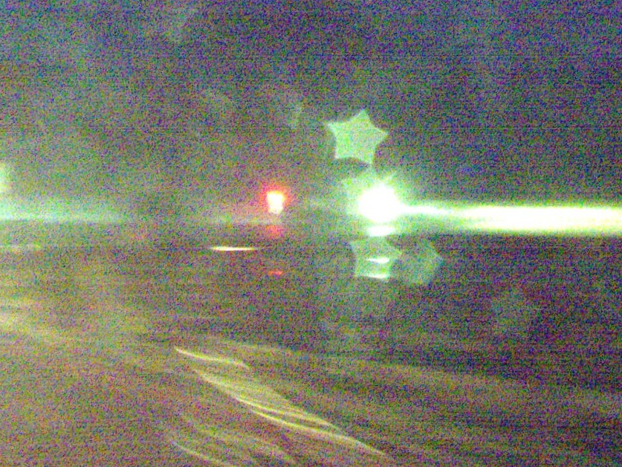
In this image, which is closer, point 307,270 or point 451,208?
point 307,270

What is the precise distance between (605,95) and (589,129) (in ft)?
12.9

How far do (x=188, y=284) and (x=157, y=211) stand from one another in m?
25.3

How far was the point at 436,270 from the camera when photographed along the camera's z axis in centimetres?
1268

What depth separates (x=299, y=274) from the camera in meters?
12.7

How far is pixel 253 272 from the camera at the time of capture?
38.1 feet

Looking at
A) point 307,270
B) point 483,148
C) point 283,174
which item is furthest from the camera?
point 283,174

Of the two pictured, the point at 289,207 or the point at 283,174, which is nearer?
the point at 289,207

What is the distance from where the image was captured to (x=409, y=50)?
73038mm

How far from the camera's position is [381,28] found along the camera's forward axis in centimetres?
7199

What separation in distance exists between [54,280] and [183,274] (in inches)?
76.8

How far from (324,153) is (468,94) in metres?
15.9

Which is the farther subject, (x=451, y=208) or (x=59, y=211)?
(x=59, y=211)

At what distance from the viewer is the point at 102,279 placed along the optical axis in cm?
1242

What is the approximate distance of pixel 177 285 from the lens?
11206mm

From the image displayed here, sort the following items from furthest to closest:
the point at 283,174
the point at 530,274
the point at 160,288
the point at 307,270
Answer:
the point at 283,174 > the point at 307,270 > the point at 530,274 > the point at 160,288

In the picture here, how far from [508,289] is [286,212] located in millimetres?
19139

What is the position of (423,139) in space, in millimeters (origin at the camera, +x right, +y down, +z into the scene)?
(9344, -7543, 60469)

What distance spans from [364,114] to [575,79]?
2416 cm

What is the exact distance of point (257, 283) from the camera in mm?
11247

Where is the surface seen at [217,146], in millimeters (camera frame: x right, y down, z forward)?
(-8997, -8400, 74572)

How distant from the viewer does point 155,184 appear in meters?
80.6

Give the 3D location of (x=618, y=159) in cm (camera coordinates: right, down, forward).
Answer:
(3097, -710, 7107)
